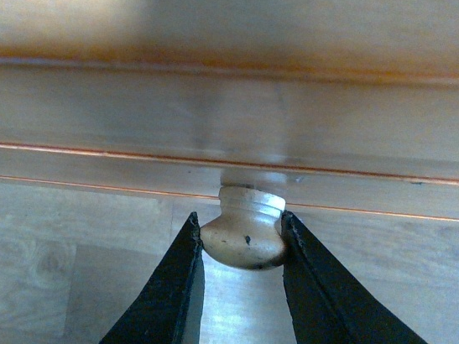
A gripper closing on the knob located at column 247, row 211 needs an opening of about 0.019 meters.
